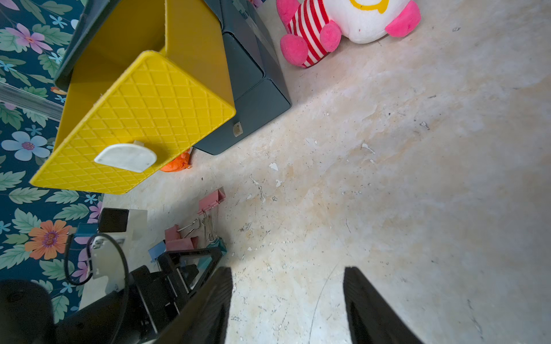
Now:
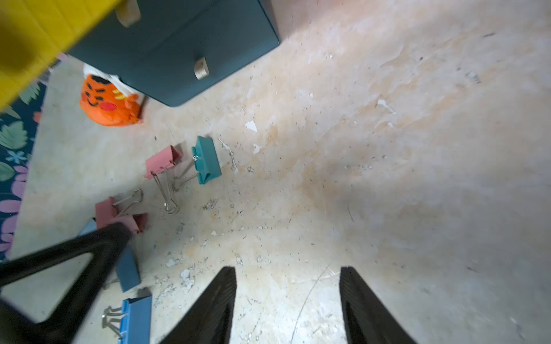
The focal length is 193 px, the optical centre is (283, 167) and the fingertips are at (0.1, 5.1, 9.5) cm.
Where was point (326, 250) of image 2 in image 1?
[332, 256]
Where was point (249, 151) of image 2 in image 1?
[273, 185]
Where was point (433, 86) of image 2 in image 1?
[399, 133]
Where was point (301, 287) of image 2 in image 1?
[316, 285]
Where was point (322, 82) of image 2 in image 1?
[323, 132]
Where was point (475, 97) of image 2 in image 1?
[427, 139]
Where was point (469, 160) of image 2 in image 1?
[426, 184]
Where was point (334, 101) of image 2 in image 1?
[332, 146]
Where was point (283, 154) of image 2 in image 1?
[298, 186]
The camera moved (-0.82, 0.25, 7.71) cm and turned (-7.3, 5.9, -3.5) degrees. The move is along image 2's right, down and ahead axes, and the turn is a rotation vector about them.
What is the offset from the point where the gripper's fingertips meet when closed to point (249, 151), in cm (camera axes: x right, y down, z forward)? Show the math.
In image 1: (273, 185)
Lens distortion: small
Corrected for the turn = (273, 185) rotated by (7.3, -5.9, 3.5) degrees = (253, 159)
Shift in y = 159 - 151 = 8 px, too small to triangulate
Depth by eye ≈ 22.0 cm
Right of the camera = (x - centre x) * depth / focal length = (249 - 283) * 22.0 / 193 = -3.9 cm
Down from the camera = (y - centre y) * depth / focal length = (151 - 167) * 22.0 / 193 = -1.8 cm
Offset = (right, down, depth) - fingertips = (-3.9, -1.8, 22.0) - (0.1, 5.1, 9.5) = (-4.0, -6.9, 12.5) cm
If I closed now, would that point be between the fingertips? no
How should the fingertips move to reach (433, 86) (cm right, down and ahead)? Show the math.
In image 1: (399, 133)
Lens distortion: small
Corrected for the turn = (399, 133) rotated by (7.3, -5.9, 3.5) degrees = (379, 116)
Shift in x = 379 - 433 = -54 px
Pixels from centre = 379 - 283 = 96 px
Depth = (focal length * move right - pixels from centre * move ahead) / shift = (193 * (-0.82) - 96 * 7.71) / (-54) = (-158.26 - 740.16) / (-54) = -898.42 / (-54) = 16.6 cm
Right of the camera ≈ 12.9 cm
Down from the camera ≈ -6.5 cm
Offset = (right, down, depth) - fingertips = (12.9, -6.5, 16.6) - (0.1, 5.1, 9.5) = (12.8, -11.6, 7.1) cm
If I closed now, would that point be between the fingertips? no
